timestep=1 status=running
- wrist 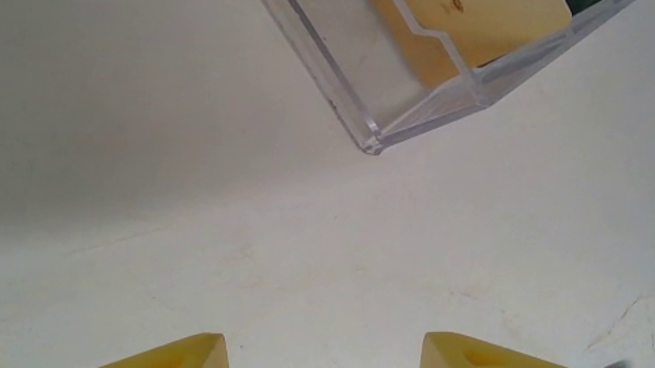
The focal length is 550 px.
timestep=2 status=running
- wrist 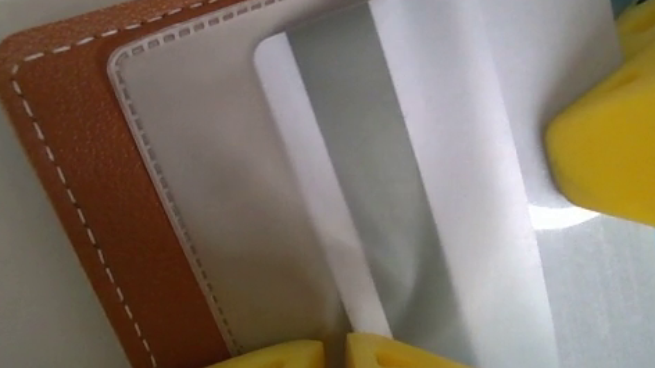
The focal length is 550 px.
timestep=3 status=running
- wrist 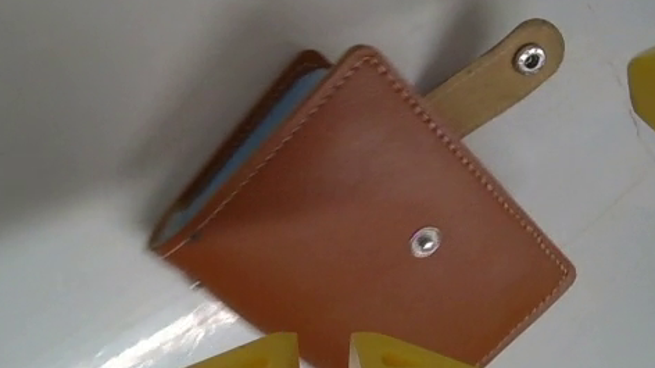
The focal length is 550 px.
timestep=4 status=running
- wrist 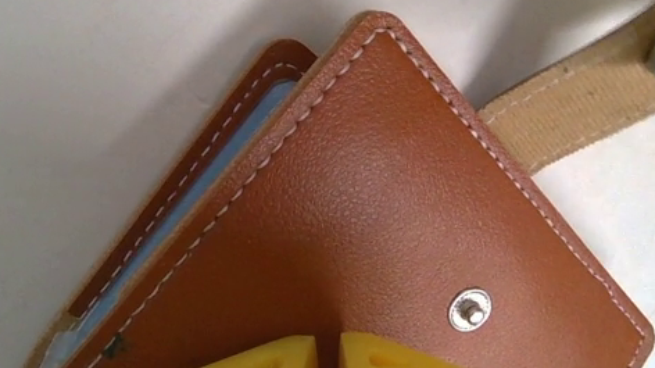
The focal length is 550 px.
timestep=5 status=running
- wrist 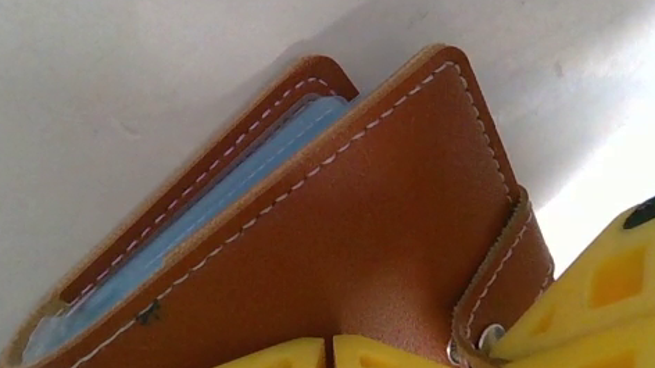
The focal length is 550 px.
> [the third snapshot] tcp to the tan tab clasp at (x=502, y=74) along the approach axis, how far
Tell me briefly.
I'd say 9.3cm.
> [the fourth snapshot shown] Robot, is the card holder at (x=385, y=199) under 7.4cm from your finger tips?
Yes.
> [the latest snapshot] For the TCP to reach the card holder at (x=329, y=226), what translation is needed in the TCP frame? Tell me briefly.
Roughly 0.1cm right, 2.6cm up and 0.1cm forward.
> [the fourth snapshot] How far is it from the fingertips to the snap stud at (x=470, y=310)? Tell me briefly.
I estimate 2.9cm.
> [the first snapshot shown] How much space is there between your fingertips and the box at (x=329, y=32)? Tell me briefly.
Estimated at 11.7cm.
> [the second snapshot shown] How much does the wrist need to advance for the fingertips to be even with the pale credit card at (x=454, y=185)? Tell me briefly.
Roughly 1.1cm.
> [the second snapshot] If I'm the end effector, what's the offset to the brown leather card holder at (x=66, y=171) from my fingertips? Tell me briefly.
3.7cm left, 3.7cm up and 0.1cm back in the hand's frame.
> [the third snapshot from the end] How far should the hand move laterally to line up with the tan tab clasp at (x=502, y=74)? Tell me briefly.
Roughly 5.5cm right for the tan tab clasp at (x=502, y=74).
